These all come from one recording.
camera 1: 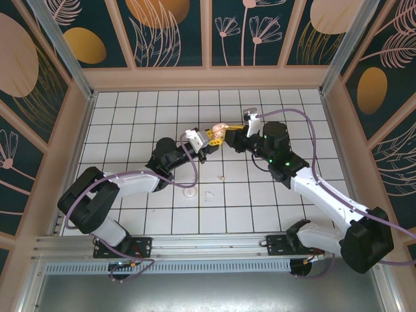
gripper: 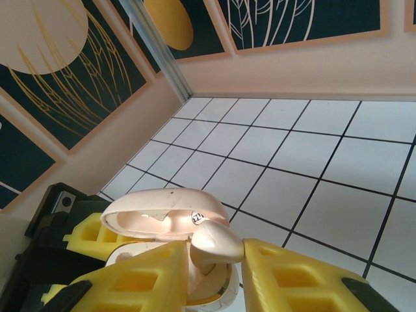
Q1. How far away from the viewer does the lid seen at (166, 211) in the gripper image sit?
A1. Approx. 3.8 in

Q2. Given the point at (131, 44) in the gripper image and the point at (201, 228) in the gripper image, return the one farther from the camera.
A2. The point at (131, 44) in the gripper image

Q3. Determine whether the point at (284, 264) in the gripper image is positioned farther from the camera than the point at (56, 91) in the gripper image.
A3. No

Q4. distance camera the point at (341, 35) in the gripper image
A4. Approx. 18.3 in

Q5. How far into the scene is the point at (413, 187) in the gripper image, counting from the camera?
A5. Approx. 13.2 in

